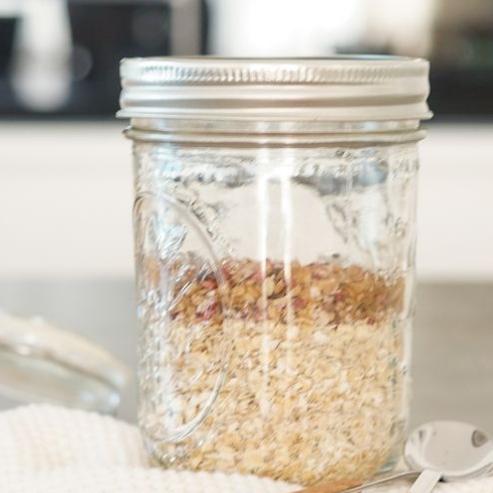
Query: is the camera less than 30 centimetres away from the silver metal jar lid located at <276, 89>
(yes/no)
Result: No
Query: Give me the range from the camera to the glass mason jar located at <277, 261>. (Unit: centimeters) Answer in a sentence.
Result: The depth is 71.0 centimetres.
Query: How far is pixel <369, 418> from me, looking through this camera (centimeters)? Answer in a sentence.
Result: It's about 71.7 centimetres away.
Query: Estimate the camera's range to pixel <309, 191>. (Unit: centimeters) Tell me briefly.
Result: Somewhere near 70.8 centimetres.
Query: Find the distance between pixel <187, 100> and the camera. (Unit: centimeters) Tell me briefly.
Result: About 69.0 centimetres.
